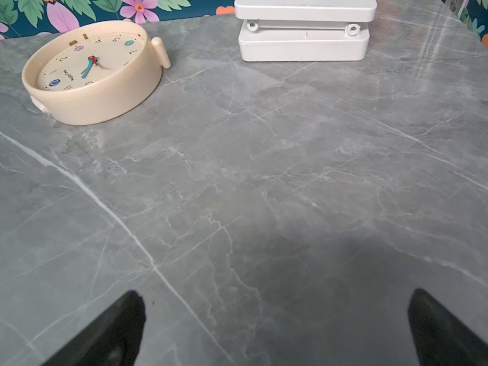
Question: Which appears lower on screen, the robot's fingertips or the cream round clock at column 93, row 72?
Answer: the robot's fingertips

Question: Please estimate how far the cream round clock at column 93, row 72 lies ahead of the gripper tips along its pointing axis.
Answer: ~207 millimetres

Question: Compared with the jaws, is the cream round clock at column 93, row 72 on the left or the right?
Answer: left

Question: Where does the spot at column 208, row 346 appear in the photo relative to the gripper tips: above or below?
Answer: below

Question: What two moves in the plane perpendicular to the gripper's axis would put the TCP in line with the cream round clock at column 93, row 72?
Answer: left: 173 millimetres, up: 34 millimetres

